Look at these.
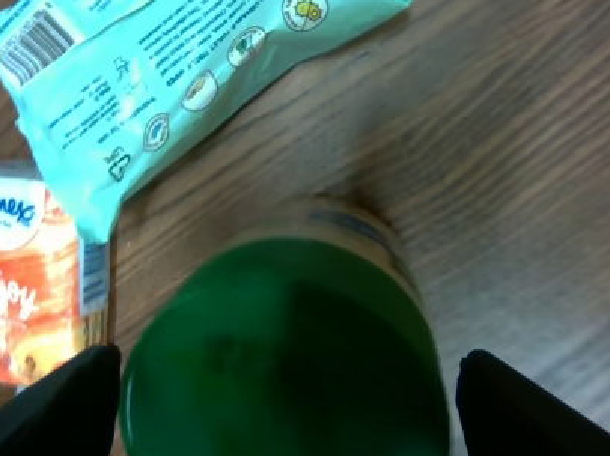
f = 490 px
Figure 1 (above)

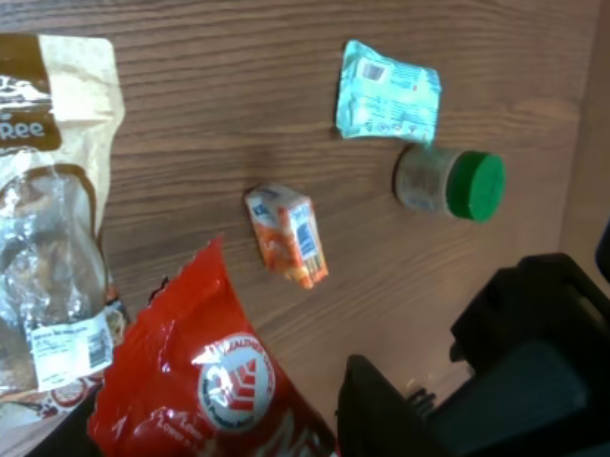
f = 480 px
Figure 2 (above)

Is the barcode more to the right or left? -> left
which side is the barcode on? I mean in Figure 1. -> left
